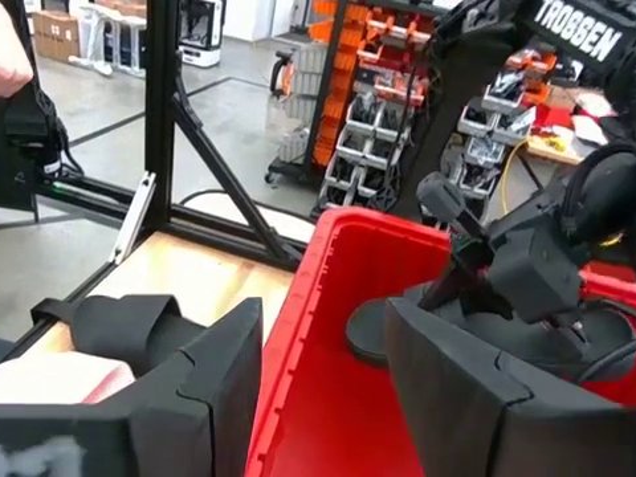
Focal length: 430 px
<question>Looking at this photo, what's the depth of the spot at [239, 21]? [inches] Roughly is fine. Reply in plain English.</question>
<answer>I'd say 211 in.</answer>
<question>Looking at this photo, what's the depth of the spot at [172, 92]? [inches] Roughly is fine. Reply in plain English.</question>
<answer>I'd say 23 in.</answer>
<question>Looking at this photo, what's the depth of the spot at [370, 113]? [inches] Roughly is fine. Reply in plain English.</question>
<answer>I'd say 84 in.</answer>
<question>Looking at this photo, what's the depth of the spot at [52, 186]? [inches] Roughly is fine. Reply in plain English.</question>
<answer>I'd say 29 in.</answer>
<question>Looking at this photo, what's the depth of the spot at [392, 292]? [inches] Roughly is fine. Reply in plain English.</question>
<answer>I'd say 19 in.</answer>
